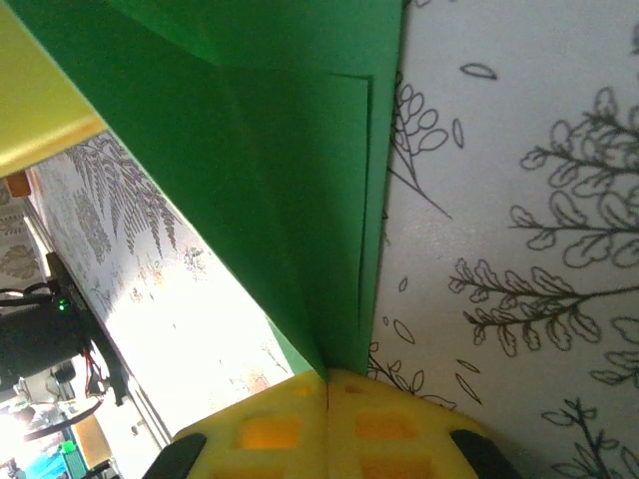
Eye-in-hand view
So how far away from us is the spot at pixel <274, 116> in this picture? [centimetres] roughly 7 cm
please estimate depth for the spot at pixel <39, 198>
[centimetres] roughly 40 cm
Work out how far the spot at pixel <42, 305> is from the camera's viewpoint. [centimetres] roughly 38 cm
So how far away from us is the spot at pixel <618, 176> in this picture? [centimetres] roughly 4 cm
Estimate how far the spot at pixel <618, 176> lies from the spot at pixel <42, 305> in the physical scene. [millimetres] roughly 466 mm
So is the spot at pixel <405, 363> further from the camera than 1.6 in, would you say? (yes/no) yes
